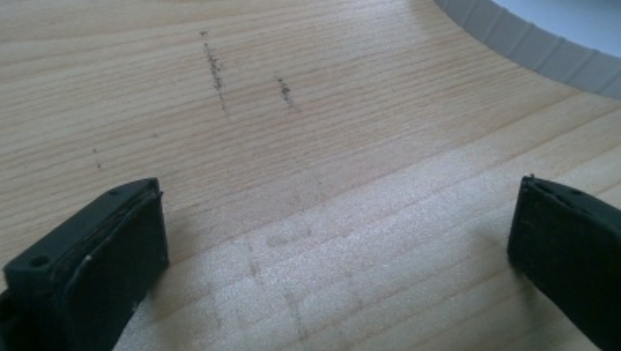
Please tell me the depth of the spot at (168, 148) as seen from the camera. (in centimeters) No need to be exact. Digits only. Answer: 12
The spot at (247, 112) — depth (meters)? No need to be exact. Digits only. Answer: 0.13
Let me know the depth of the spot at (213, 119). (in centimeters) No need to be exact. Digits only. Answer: 12
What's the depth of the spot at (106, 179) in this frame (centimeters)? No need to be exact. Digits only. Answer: 11
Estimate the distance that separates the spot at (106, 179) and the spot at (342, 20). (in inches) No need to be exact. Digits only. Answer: 4
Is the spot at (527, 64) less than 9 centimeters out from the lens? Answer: no
